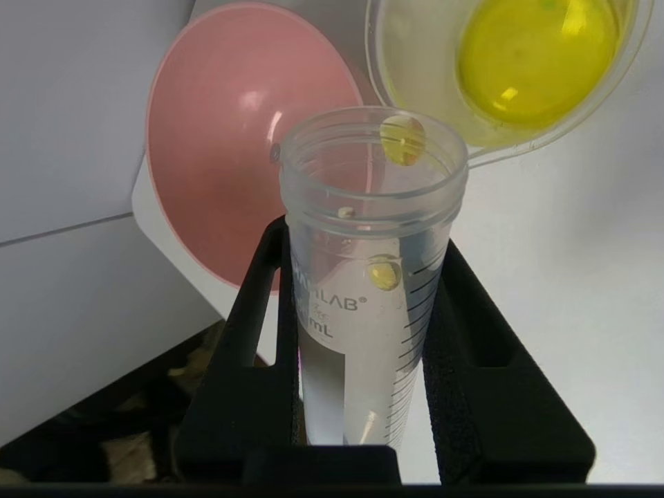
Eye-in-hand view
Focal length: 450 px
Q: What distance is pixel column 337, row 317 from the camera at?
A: 3.8 inches
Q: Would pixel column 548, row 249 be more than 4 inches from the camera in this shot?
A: yep
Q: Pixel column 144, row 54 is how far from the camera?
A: 12.1 inches
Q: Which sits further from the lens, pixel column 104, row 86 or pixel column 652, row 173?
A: pixel column 104, row 86
